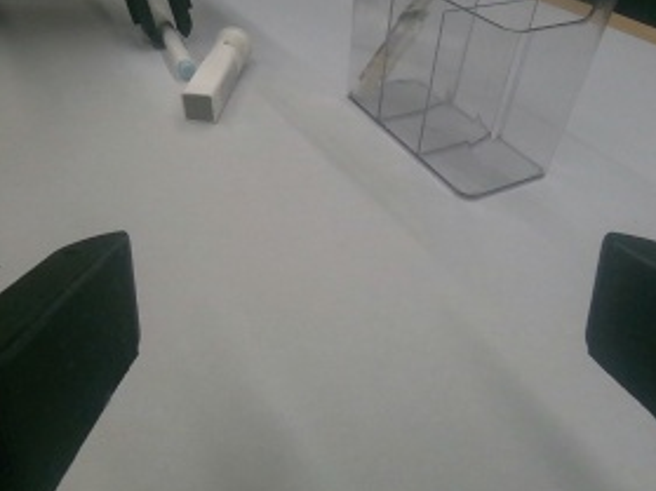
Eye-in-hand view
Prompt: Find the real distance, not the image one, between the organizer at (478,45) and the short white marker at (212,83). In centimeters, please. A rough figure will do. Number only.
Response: 16

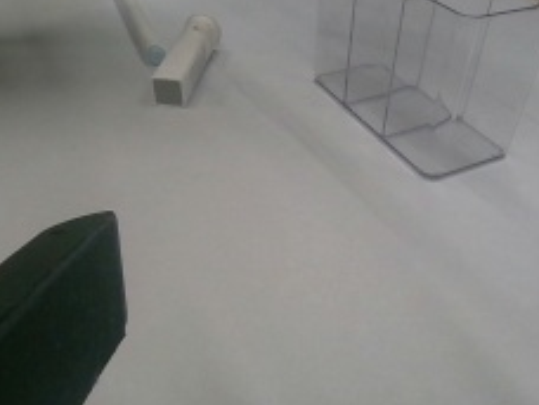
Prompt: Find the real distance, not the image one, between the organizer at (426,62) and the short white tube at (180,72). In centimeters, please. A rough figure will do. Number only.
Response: 15

